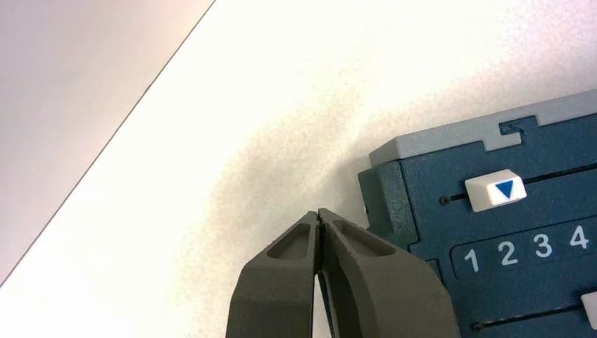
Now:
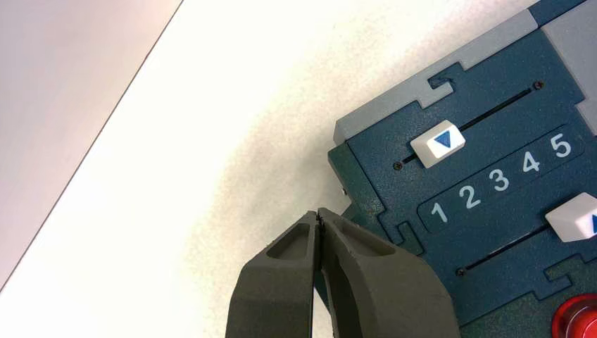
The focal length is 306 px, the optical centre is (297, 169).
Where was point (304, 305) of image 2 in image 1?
on the gripper
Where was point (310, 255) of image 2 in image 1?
on the gripper
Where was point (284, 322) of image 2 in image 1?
on the gripper
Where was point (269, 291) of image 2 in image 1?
on the gripper
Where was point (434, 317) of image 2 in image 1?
on the gripper
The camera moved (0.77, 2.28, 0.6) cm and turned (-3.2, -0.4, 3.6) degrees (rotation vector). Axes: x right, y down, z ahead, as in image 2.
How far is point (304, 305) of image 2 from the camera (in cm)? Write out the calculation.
Same point in image 1: it moves with the camera, so can't triangulate
Estimated depth: about 6.9 cm
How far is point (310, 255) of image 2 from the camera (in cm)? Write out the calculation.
Same point in image 1: it moves with the camera, so can't triangulate
Estimated depth: about 9.2 cm
